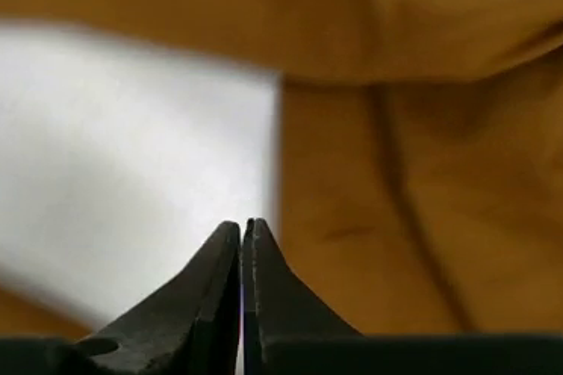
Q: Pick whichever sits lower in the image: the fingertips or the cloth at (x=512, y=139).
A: The fingertips.
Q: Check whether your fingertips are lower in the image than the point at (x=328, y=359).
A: No.
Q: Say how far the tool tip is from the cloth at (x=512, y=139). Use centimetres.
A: About 16.3 cm.
